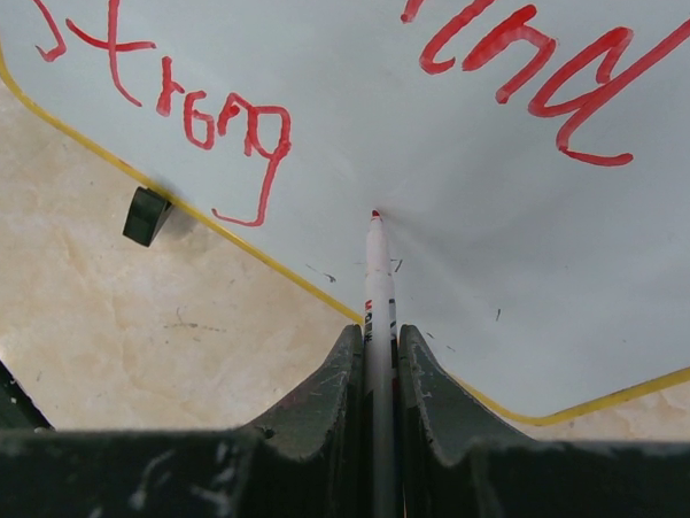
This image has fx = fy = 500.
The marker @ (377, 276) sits 6.1 inches from the camera.
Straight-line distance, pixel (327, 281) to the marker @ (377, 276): 3.3 inches.
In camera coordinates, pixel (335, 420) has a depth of 3.0 inches.
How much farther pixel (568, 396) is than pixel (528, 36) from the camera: 3.9 inches.
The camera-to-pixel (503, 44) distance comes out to 4.8 inches.
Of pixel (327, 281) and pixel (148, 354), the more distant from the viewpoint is pixel (148, 354).
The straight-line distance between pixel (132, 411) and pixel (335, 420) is 9.6 inches.
